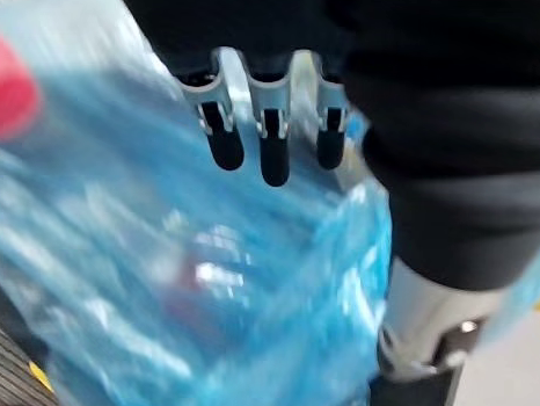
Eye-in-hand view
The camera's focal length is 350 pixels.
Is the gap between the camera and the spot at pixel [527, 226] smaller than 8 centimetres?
yes
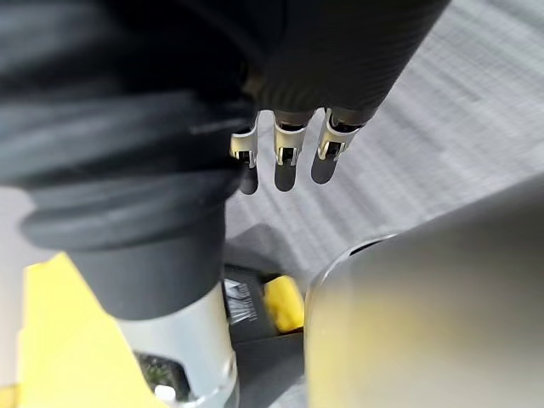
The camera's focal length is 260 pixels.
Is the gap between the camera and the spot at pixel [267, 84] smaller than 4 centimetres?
no
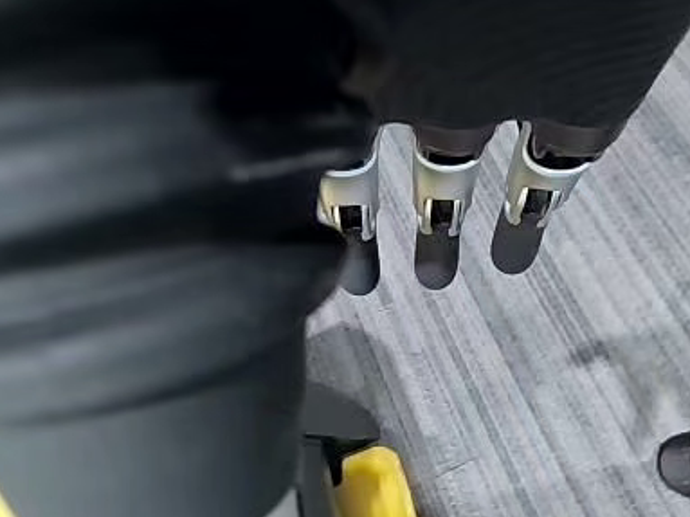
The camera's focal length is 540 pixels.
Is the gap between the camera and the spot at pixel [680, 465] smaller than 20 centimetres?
no
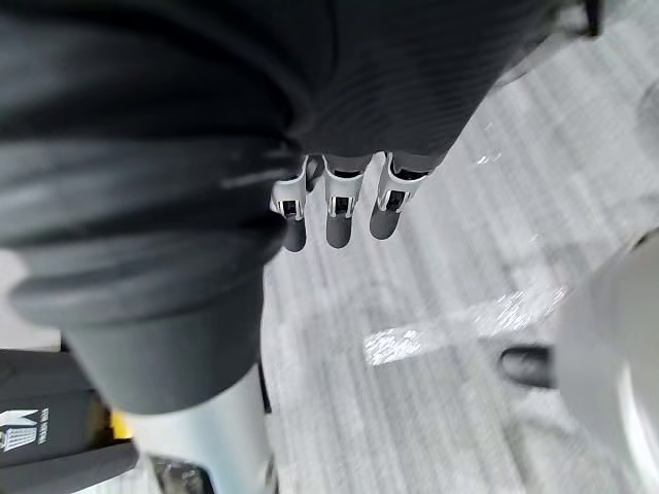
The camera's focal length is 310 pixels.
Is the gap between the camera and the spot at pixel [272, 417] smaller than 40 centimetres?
no
